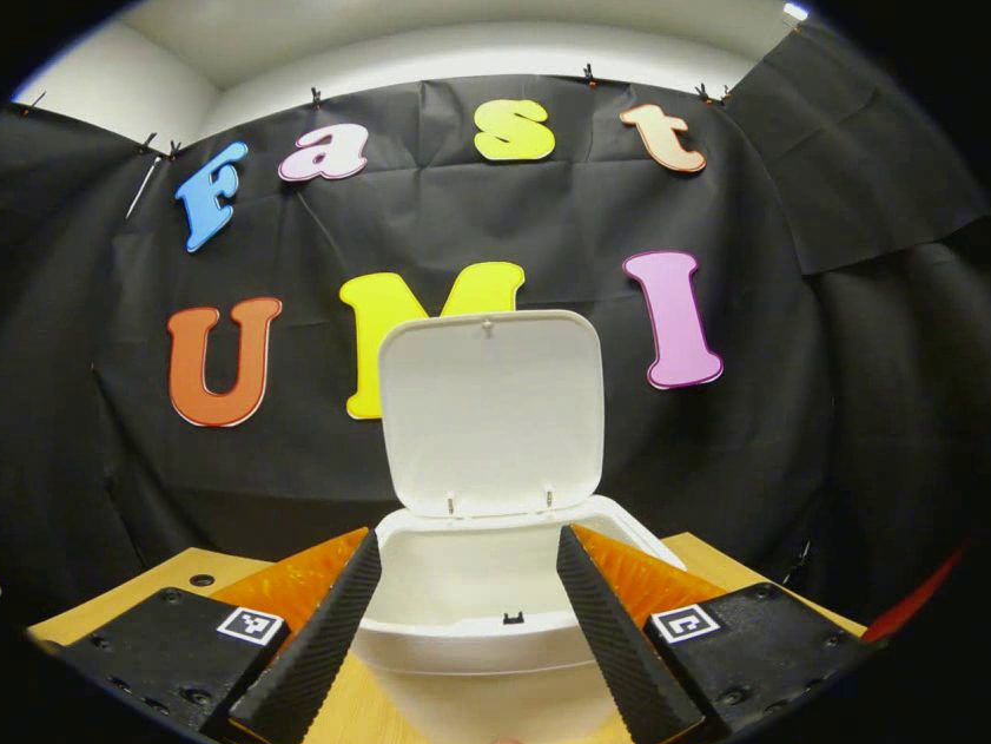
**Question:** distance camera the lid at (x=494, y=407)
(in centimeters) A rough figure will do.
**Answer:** approx. 29 centimeters

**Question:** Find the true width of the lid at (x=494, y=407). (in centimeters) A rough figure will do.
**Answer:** approx. 18 centimeters

